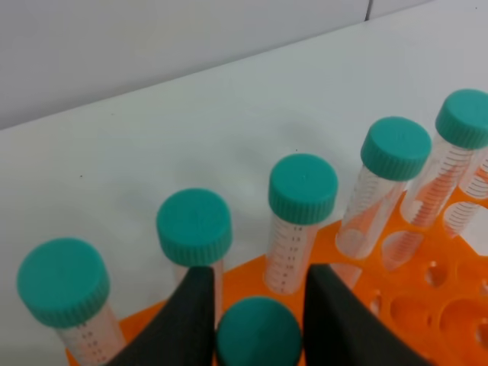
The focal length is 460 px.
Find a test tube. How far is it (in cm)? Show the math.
Location: (259, 332)
Endpoints: (218, 331), (300, 331)
Span in pixels = 300 - 218 = 82 px
True span ≈ 1.8 cm
Depth = focal length × true span / span in pixels = 460 × 1.8 / 82 = 10.1 cm
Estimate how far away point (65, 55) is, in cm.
31.9
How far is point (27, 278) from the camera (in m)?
0.114
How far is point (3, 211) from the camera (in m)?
0.280
